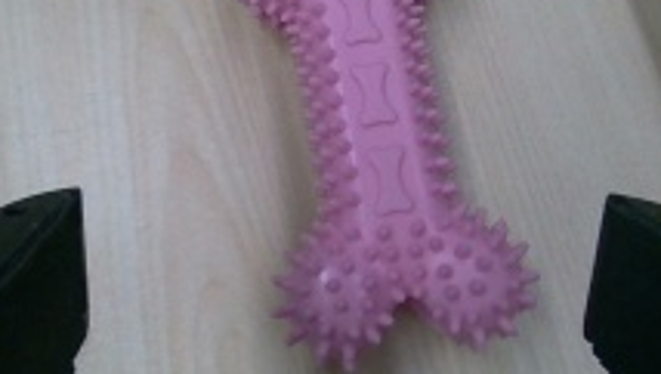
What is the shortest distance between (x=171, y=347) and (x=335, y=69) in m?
0.08

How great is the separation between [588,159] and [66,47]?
5.83 inches

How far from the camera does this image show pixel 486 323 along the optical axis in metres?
0.15

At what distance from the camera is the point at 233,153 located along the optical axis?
0.18 metres

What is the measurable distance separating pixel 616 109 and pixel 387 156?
7.3cm

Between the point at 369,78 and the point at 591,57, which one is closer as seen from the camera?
the point at 369,78

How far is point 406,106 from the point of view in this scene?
0.16 m

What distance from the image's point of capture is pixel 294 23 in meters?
0.17

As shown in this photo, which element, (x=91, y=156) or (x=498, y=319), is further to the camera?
(x=91, y=156)

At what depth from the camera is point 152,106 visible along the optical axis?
0.18 meters

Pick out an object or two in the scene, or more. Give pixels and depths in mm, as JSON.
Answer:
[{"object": "toy", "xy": [381, 115], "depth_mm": 156}]

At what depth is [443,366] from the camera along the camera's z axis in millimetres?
171

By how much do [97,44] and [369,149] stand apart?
8.9 cm

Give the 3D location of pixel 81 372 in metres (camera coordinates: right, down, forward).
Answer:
(-0.064, 0.048, 0.169)

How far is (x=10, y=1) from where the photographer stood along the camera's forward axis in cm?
19.1

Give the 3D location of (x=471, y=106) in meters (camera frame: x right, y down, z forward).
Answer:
(0.038, -0.022, 0.186)

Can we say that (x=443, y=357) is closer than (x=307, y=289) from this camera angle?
No

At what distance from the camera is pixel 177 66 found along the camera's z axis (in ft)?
0.61
